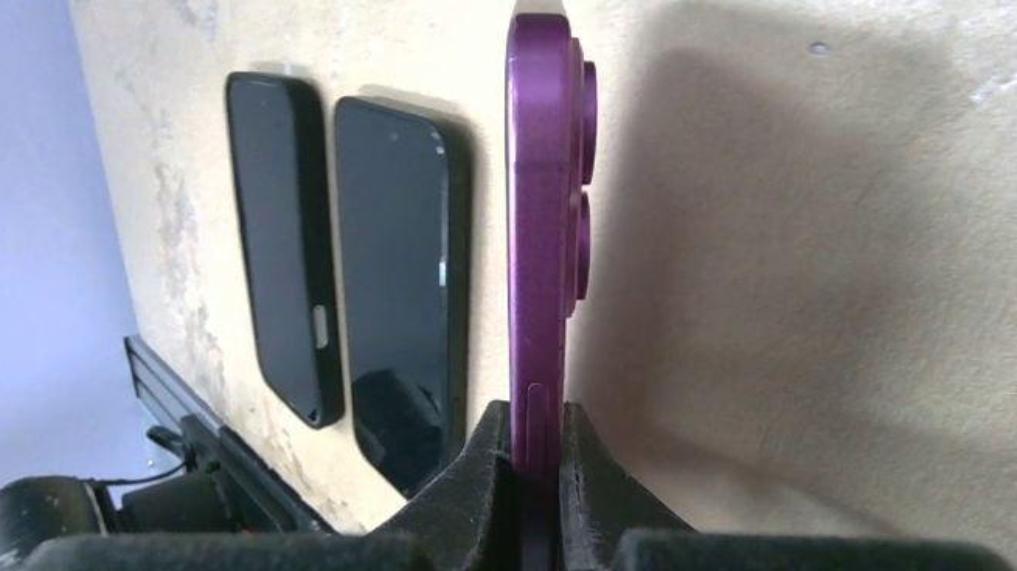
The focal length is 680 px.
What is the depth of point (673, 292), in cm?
15.2
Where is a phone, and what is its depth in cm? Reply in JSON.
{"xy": [274, 106], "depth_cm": 25.8}
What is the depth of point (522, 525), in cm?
8.2
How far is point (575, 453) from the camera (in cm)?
10.9
